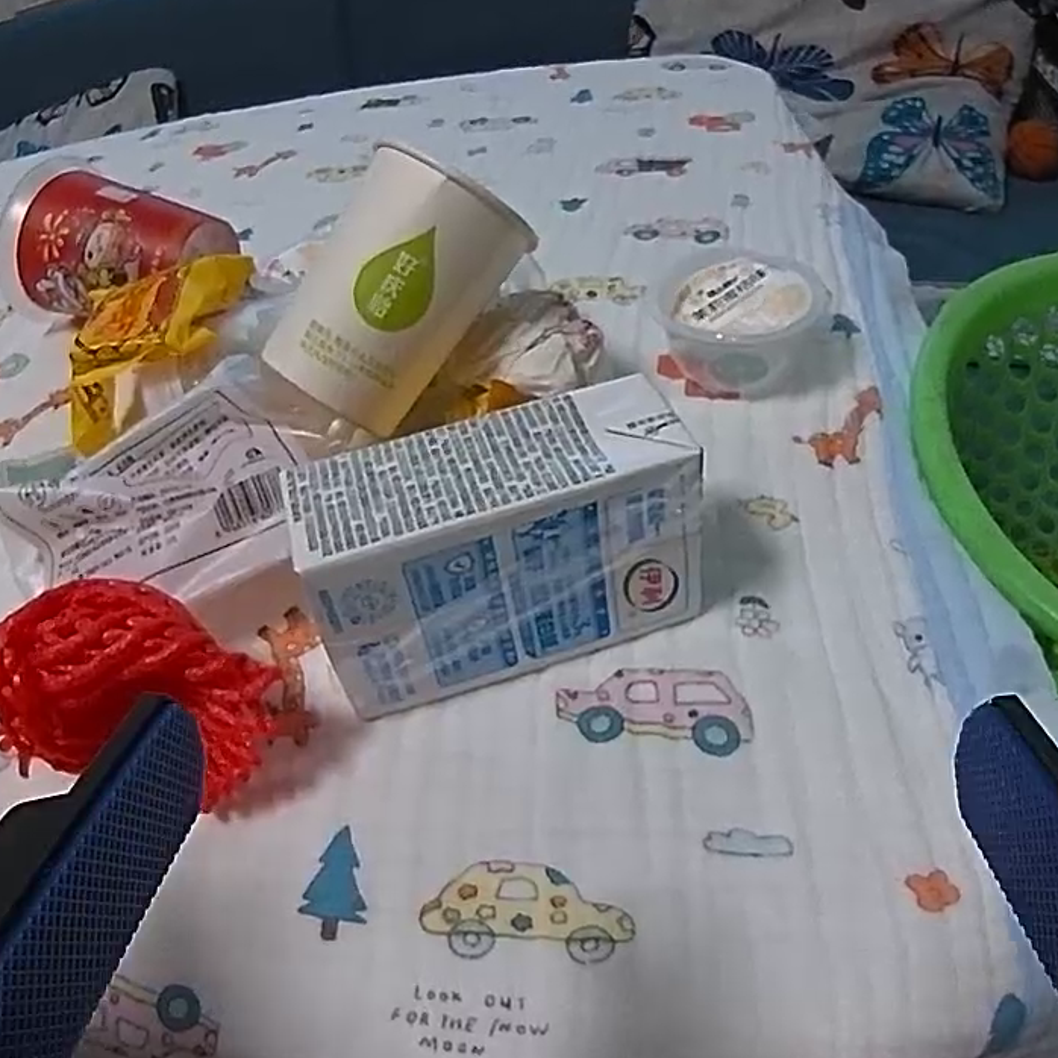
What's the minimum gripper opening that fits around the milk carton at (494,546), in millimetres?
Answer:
74 mm.
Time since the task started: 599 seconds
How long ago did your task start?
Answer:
My task started 599 seconds ago.
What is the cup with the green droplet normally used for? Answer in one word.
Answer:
Drinking
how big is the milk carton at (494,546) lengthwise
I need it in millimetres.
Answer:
106 mm.
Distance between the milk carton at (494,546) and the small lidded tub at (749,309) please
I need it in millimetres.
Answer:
166 mm.
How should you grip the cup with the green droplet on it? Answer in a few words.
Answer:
Gently, without crushing its sides
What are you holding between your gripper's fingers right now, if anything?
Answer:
I'm not holding anything; my gripper's fingers are open with nothing gripped between them.
